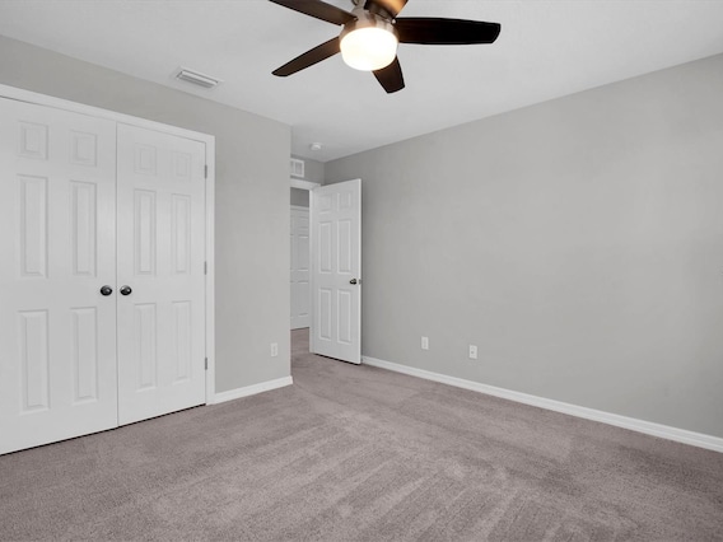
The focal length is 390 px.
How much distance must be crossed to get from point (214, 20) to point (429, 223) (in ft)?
8.42

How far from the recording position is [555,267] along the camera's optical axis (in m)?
3.19

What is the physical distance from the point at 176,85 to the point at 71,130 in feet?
2.61

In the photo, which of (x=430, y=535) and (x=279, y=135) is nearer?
(x=430, y=535)

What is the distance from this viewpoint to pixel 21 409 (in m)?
2.39

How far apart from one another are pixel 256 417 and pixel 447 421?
1432 millimetres

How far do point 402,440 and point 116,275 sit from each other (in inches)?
89.5

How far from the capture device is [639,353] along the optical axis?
2.79m

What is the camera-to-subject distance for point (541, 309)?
327cm

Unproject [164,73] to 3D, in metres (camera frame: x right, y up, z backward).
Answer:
(-1.38, 1.39, -2.76)

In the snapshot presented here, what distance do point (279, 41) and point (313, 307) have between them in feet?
10.6

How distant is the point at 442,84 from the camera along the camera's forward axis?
115 inches

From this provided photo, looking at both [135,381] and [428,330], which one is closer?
[135,381]

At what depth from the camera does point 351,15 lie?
169cm

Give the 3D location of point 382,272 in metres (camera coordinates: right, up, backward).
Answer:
(0.24, -0.02, -4.49)

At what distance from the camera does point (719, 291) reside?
2.49 m

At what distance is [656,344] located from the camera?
2721 millimetres

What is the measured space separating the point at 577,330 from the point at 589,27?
2.06m

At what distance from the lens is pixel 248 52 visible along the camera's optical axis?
248 cm

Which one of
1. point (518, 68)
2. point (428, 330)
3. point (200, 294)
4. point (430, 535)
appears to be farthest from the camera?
point (428, 330)

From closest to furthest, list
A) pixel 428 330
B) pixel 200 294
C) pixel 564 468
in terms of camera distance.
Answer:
pixel 564 468, pixel 200 294, pixel 428 330

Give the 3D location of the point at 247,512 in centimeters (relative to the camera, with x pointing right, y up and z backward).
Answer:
(-54, -113, -185)

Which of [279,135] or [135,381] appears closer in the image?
[135,381]
